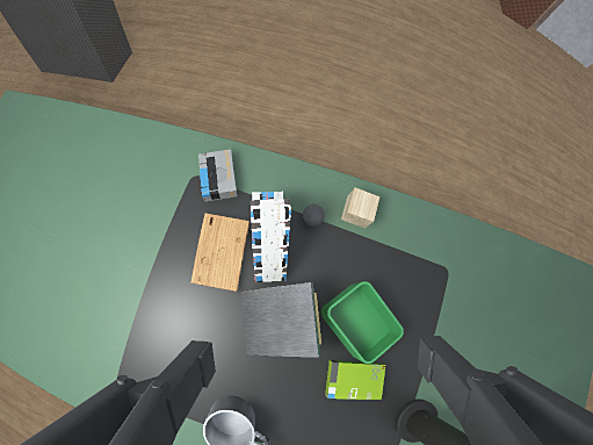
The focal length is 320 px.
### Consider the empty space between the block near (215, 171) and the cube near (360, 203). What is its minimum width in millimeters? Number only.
199

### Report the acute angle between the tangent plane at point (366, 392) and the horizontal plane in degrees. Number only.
0

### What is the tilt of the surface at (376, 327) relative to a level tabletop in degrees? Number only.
0

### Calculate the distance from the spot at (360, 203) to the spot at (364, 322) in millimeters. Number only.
215

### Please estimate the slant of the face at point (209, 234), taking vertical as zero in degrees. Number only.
90

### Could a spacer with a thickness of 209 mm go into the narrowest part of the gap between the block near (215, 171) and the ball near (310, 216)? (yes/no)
No.

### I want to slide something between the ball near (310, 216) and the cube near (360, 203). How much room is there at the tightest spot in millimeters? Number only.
36

